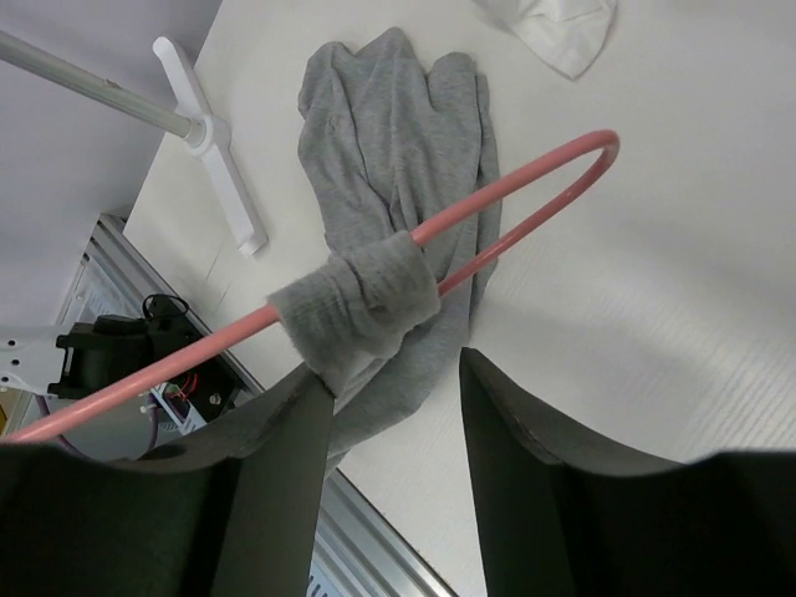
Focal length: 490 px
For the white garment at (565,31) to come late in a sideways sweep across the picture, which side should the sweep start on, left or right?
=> left
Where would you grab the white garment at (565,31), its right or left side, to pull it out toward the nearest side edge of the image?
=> right
